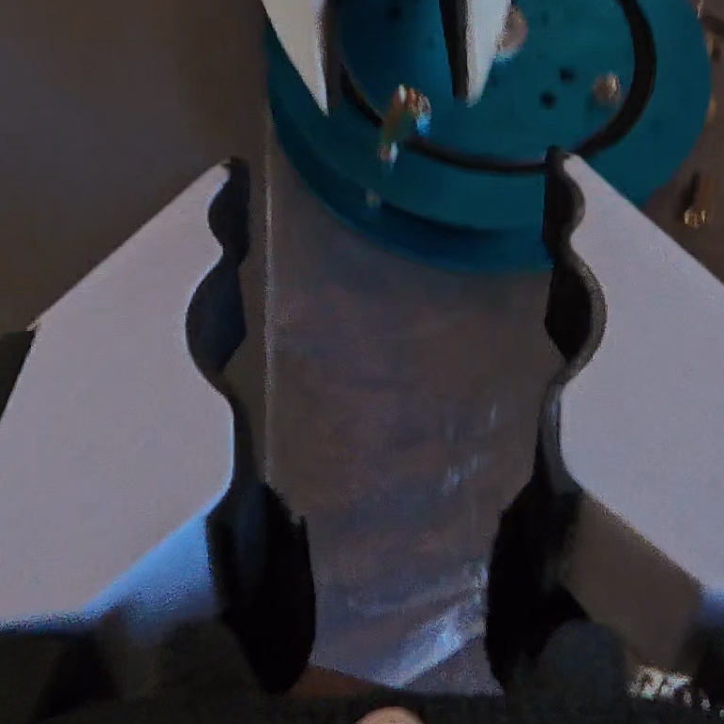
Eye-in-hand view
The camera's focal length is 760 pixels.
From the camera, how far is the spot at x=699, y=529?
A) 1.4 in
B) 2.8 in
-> B
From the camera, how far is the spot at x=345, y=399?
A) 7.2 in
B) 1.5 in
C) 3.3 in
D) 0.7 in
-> A
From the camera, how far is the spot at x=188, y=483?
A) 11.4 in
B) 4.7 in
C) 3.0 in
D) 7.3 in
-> C
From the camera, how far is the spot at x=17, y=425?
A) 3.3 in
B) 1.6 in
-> A
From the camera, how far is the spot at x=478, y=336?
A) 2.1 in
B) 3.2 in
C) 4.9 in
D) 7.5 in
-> D
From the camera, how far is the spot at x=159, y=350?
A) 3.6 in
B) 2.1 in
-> A
